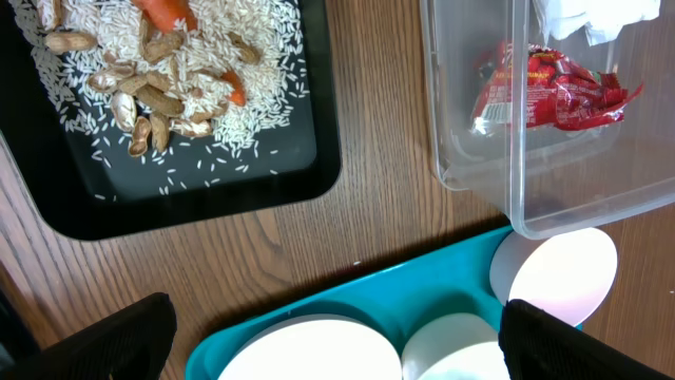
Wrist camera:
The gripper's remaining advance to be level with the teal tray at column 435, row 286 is 19.6 cm.
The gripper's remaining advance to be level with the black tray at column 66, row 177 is 13.6 cm.
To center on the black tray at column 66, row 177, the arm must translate left.
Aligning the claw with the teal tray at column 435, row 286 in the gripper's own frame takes 9.6 cm right and 16.5 cm down.
